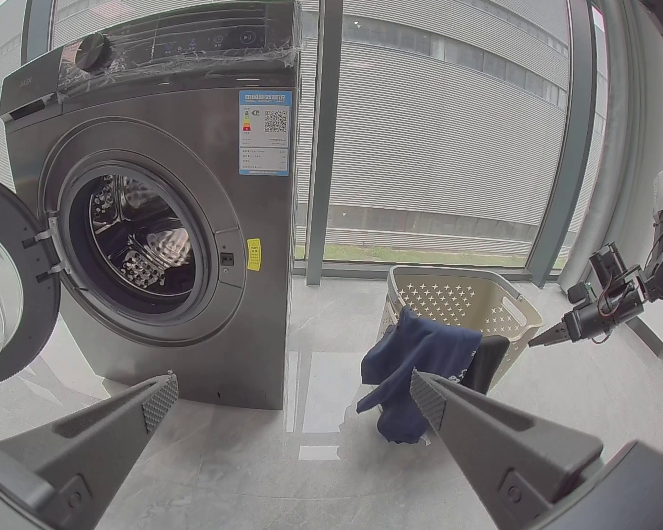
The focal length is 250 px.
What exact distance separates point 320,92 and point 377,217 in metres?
0.642

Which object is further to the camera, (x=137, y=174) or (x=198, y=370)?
(x=198, y=370)

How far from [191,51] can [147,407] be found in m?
0.360

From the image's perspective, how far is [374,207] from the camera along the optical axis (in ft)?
3.920

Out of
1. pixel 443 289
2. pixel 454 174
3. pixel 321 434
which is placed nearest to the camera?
pixel 321 434

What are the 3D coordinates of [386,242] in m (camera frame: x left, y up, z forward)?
(-0.291, 0.113, 1.305)

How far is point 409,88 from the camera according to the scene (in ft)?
3.071

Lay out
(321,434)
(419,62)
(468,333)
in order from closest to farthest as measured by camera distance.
(468,333), (321,434), (419,62)

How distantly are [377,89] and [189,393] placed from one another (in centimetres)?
129.0

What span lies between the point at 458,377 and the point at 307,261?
2.578 feet

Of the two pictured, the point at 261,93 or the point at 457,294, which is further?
the point at 457,294

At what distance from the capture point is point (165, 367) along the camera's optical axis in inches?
19.13

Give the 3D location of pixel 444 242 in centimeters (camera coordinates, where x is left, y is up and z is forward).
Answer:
(-63.7, 12.1, 136.2)

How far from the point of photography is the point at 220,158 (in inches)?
11.40

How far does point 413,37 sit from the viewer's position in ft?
2.688

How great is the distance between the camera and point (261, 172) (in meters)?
0.306

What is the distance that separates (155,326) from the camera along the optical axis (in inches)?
16.90

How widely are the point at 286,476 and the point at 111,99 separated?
0.793 metres

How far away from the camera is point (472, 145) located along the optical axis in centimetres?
110.2

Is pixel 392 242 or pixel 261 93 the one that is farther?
pixel 392 242

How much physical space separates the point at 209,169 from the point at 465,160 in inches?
49.55

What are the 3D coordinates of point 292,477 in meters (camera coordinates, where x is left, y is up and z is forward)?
(0.068, -0.490, 0.465)

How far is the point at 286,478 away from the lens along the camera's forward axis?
0.461 m
